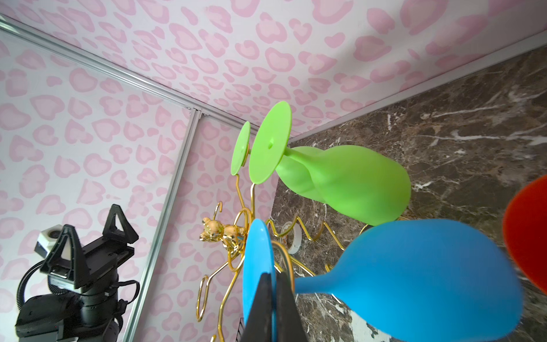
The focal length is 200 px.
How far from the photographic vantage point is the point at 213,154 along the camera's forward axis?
2.629 feet

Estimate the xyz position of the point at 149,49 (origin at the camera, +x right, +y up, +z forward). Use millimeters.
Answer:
(-347, 316, 546)

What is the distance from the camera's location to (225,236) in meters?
0.21

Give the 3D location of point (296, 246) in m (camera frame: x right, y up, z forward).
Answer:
(0.071, -0.214, 0.590)

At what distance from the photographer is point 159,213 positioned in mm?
709

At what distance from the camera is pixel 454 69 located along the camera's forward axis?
1.171 ft

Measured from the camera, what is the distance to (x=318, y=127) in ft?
2.21

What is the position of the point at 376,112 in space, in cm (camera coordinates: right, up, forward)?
(24.8, 13.1, 47.3)

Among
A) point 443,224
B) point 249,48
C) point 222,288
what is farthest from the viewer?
point 222,288

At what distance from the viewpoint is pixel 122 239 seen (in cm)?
38.8

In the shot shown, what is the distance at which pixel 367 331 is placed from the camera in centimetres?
35.3

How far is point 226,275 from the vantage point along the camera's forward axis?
0.80m

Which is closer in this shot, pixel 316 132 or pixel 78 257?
pixel 78 257

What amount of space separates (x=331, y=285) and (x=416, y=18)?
1.269 feet

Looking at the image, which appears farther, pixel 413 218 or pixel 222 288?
pixel 222 288

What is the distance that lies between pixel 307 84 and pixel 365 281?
483 millimetres

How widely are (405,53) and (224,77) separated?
447mm

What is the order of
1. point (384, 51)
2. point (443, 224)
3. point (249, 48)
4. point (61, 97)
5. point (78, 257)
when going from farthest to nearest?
point (61, 97) > point (249, 48) > point (384, 51) > point (78, 257) > point (443, 224)

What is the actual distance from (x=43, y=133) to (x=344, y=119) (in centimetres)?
90.5

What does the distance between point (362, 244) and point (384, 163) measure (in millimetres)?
110

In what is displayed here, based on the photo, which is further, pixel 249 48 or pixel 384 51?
pixel 249 48

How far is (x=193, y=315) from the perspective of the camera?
2.420 feet

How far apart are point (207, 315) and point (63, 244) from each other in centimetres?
62.7
